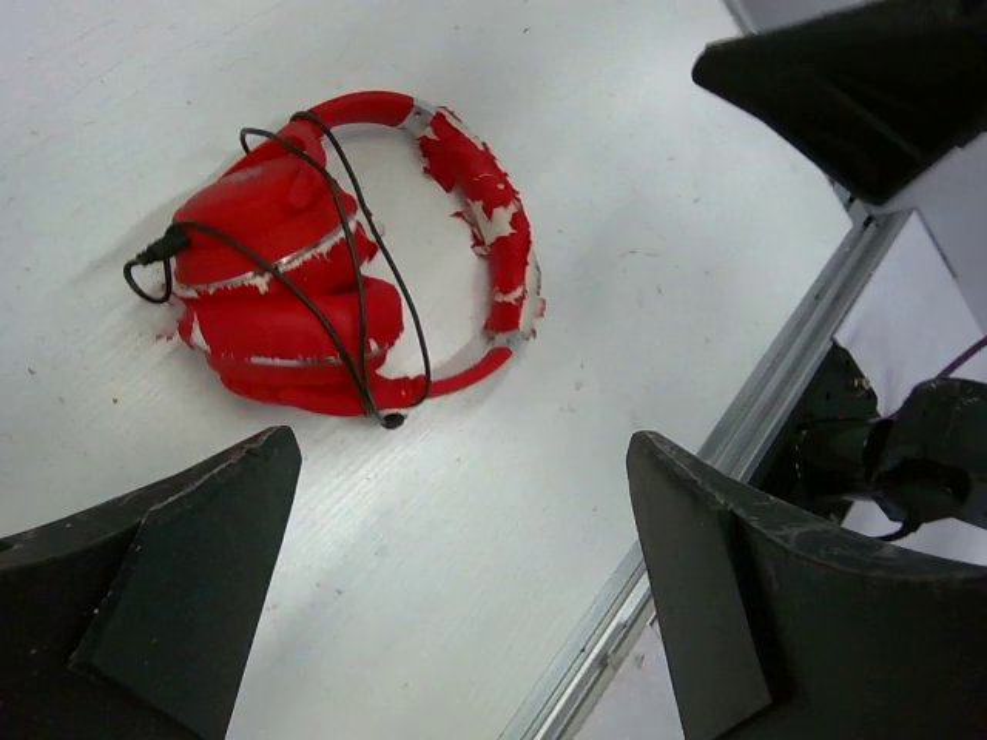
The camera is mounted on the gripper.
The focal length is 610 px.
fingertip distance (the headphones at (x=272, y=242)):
14.0 cm
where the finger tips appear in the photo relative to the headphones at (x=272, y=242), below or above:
below
